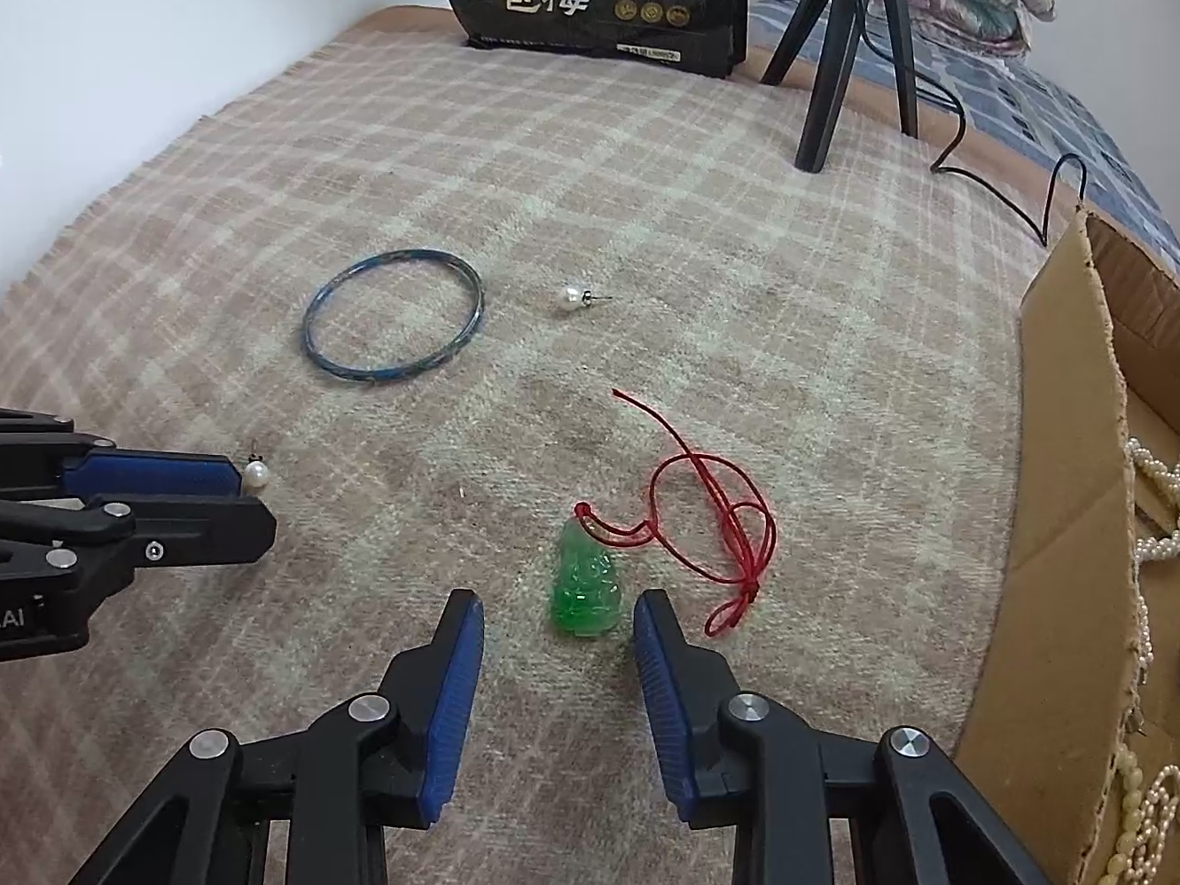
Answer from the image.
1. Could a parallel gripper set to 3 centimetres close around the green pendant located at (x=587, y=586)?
Yes.
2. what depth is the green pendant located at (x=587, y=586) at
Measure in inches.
5.1 inches.
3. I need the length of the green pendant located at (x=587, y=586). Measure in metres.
0.024 metres.
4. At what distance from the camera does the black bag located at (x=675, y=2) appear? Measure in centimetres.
26.6 centimetres.
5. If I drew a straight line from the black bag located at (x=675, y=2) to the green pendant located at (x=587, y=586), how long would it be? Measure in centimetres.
37.8 centimetres.
